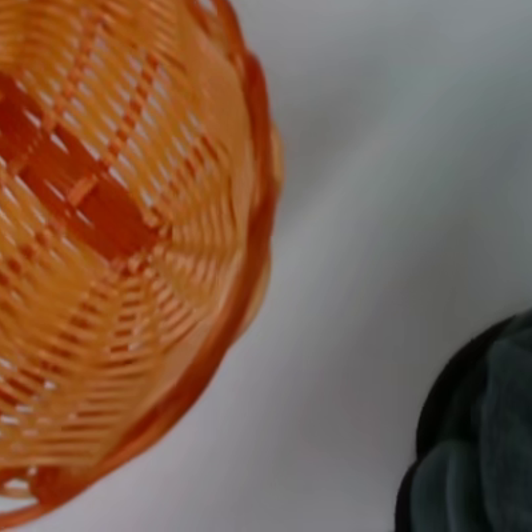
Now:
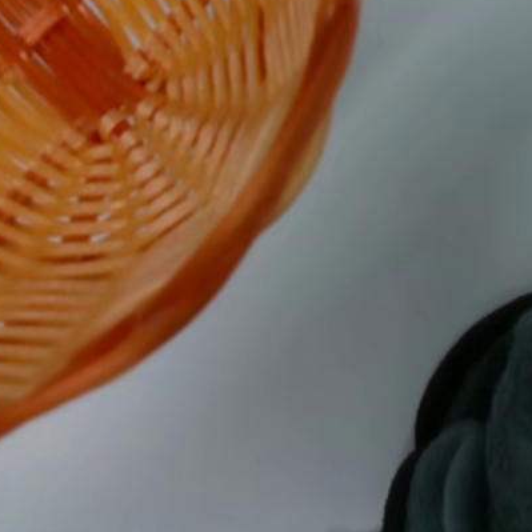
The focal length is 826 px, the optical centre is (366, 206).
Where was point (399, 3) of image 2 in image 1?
[370, 93]
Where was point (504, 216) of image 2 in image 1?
[479, 260]
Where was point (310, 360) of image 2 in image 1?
[331, 400]
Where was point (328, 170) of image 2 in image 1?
[328, 238]
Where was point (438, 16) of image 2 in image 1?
[403, 100]
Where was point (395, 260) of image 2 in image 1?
[392, 308]
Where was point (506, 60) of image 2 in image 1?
[464, 129]
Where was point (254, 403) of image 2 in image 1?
[289, 440]
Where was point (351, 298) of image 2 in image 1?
[359, 343]
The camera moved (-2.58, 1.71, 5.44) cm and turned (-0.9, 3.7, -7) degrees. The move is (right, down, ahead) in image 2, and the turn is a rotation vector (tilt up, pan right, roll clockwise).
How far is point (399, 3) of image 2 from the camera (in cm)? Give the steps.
Match in image 1: (370, 93)
Lens distortion: small
With the camera's turn undone = (370, 93) rotated by (0.9, -3.7, 7) degrees = (331, 78)
Disparity in y = 78 - 3 = 75 px
Pixels from centre = 78 - 206 = -128 px
Depth = (focal length * move down - pixels from centre * move ahead) / disparity = (826 * 1.71 - (-128) * 5.44) / 75 = (1412.46 - (-696.32)) / 75 = 2108.78 / 75 = 28.1 cm
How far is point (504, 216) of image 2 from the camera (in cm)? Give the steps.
Match in image 1: (479, 260)
Lens distortion: small
With the camera's turn undone = (479, 260) rotated by (0.9, -3.7, 7) degrees = (419, 257)
Disparity in x = 419 - 504 = -85 px
Pixels from centre = 419 - 366 = 53 px
Depth = (focal length * move right - pixels from centre * move ahead) / disparity = (826 * (-2.58) - 53 * 5.44) / (-85) = (-2131.08 - 288.32) / (-85) = -2419.4 / (-85) = 28.5 cm
